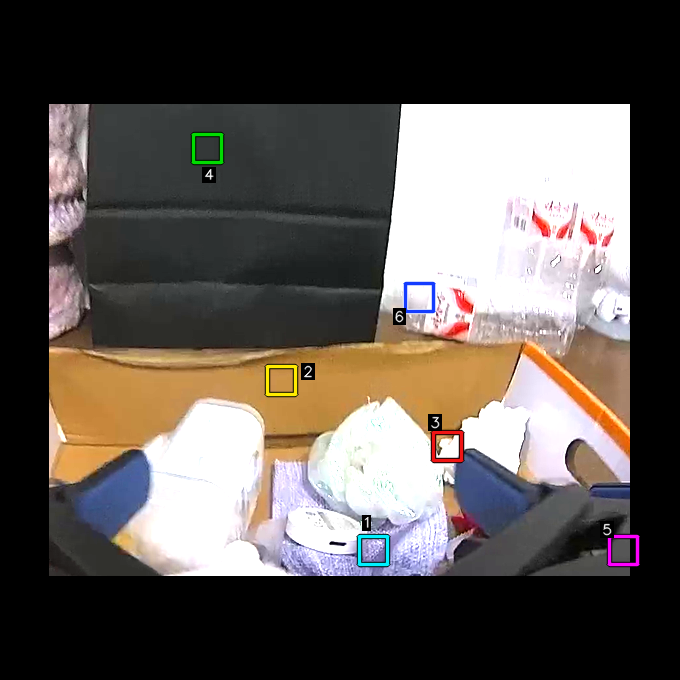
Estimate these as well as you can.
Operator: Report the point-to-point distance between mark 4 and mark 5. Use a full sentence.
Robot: The distance separating mark 4 and mark 5 is roughly 374 millimeters.
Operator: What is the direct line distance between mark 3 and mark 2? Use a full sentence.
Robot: As the crow flies, mark 3 to mark 2 is 111 millimeters.
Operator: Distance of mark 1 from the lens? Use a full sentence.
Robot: From the lens, mark 1 is about 217 millimeters away.
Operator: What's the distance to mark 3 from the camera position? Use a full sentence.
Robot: From the look of it, mark 3 is 296 millimeters from the camera.
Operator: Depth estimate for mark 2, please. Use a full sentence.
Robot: Mark 2 sits 296 millimeters from the camera.
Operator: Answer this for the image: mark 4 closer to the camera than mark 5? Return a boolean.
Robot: False
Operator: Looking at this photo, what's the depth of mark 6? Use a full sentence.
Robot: Seen from the camera, mark 6 lies at a depth of 478 millimeters.
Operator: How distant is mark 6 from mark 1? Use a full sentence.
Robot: The distance separating mark 1 and mark 6 is roughly 303 millimeters.
